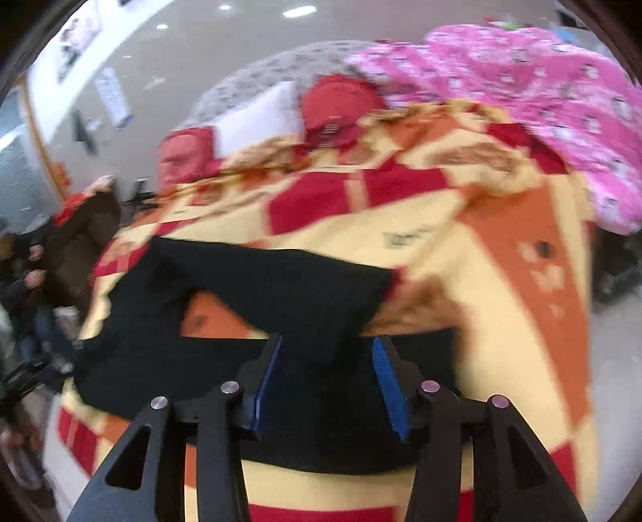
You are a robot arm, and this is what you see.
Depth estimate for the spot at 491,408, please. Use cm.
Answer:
6.0 centimeters
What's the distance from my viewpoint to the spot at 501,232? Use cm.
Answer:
25.0 centimeters
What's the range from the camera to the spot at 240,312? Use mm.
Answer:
258 millimeters
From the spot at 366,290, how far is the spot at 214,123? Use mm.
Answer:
971 millimeters
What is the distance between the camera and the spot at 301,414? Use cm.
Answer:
16.5 centimeters
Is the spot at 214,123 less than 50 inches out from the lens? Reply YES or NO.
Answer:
YES
